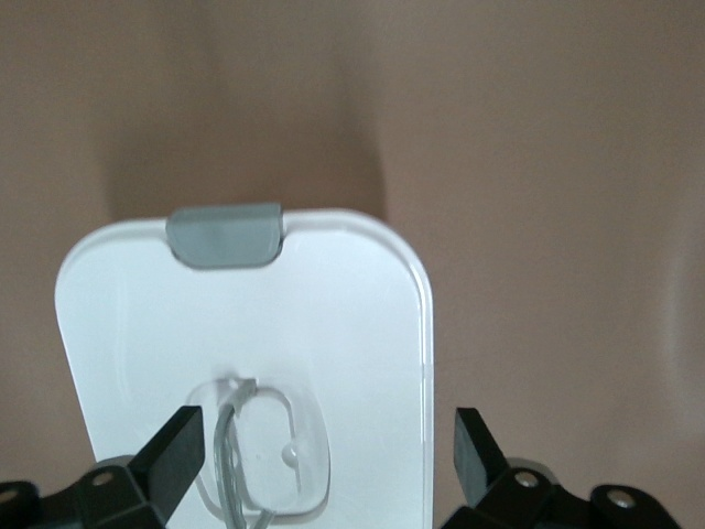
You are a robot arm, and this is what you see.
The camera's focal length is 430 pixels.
What's the hand-relative offset to the lid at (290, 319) in mm? Roughly is fine. Answer in a sentence. -> Expressed in the hand's own frame, the displacement to the lid is 30 mm to the left, 24 mm up and 97 mm forward.
